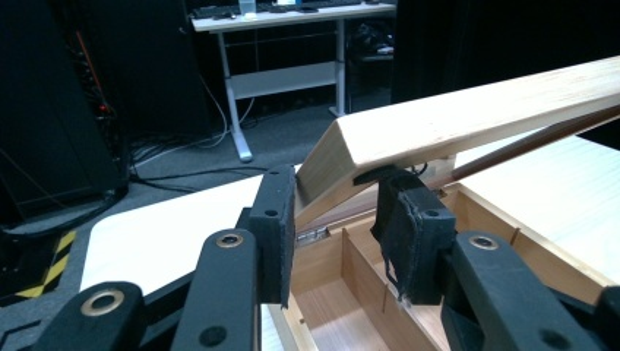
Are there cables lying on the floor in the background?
Yes, several cables run across the floor.
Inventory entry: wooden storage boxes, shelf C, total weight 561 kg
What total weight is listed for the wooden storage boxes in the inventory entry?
561 kg
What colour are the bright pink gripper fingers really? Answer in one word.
Black
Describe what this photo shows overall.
Two dark gripper fingers reach toward a wooden box with divided compartments, which sits open on a pale tabletop. Behind it is a dim room with a grey floor, loose cables and a white desk with some items on top.
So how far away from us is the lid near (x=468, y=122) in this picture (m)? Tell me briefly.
Around 0.085 m.
